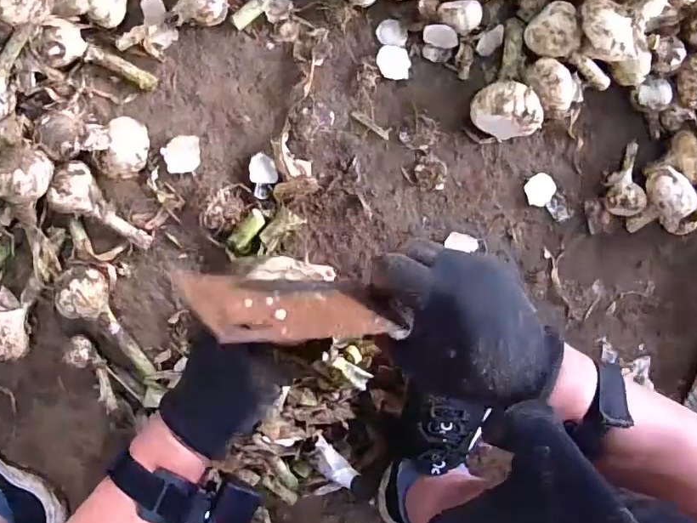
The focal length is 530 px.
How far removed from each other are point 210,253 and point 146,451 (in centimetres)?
22.3

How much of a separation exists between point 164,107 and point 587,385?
1.382 feet

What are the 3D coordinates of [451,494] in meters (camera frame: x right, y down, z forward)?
(0.090, 0.202, 0.415)

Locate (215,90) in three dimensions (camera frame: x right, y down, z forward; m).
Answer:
(-0.122, -0.157, 0.455)

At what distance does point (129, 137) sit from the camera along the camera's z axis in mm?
427

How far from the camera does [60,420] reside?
506 millimetres

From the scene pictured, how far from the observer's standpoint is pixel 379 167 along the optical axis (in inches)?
18.76

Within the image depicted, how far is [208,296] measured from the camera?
0.747 ft

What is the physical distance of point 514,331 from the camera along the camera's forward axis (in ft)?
0.940

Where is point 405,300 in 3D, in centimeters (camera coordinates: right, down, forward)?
(3.1, 2.2, 28.4)

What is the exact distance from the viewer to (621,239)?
1.688ft

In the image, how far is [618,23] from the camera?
1.236ft

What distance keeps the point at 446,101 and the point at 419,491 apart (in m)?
0.359

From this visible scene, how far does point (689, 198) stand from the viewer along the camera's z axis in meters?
0.433

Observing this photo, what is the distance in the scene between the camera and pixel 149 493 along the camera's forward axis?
11.37 inches
